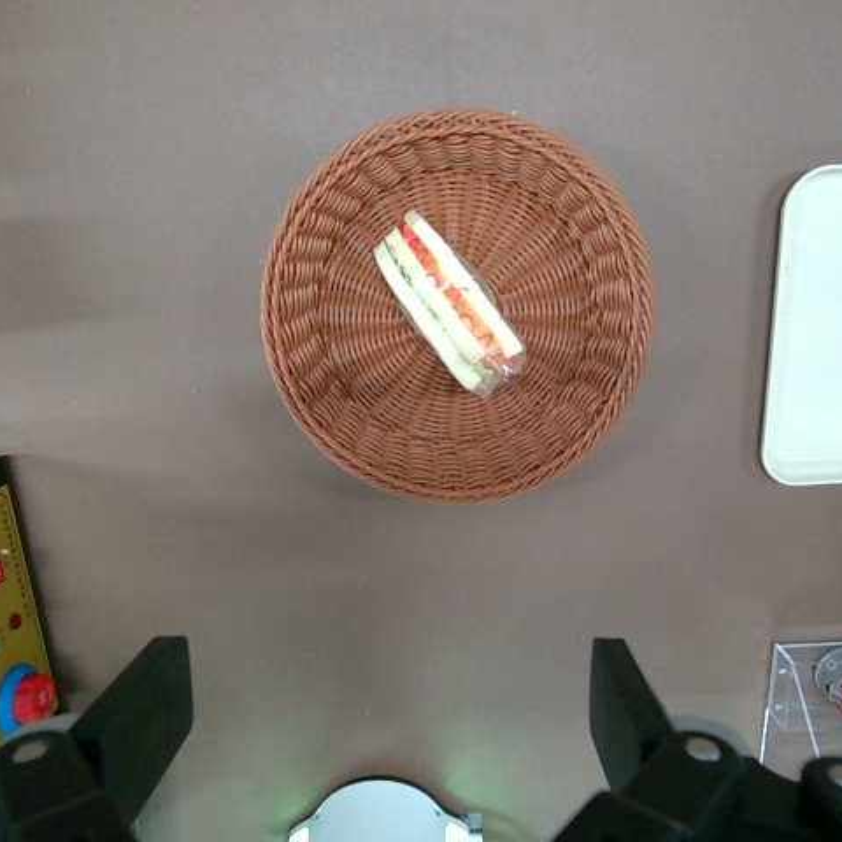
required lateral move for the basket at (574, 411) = right
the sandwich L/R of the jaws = right
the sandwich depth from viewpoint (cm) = 47
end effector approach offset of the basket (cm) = 40
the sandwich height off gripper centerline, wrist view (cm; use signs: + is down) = -9
